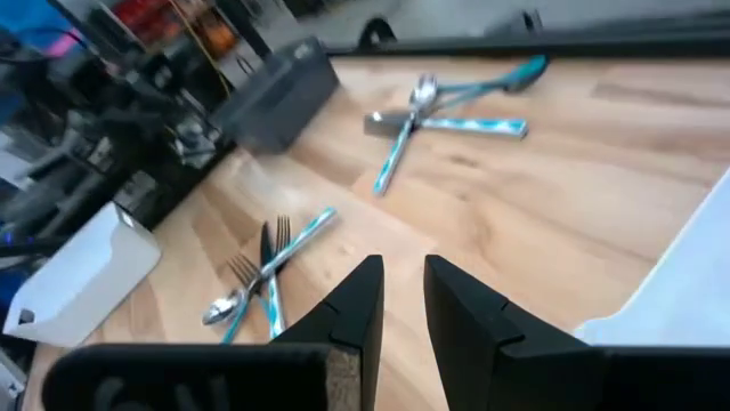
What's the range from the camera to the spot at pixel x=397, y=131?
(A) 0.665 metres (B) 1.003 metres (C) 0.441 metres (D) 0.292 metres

C

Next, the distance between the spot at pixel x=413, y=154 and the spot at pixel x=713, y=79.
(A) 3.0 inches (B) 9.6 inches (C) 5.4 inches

B

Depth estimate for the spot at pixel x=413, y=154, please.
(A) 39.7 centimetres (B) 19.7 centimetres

A

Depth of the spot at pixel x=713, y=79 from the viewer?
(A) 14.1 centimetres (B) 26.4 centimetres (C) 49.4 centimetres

B

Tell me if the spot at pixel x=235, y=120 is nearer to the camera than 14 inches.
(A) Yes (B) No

B

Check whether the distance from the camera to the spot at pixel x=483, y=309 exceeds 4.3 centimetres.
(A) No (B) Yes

B

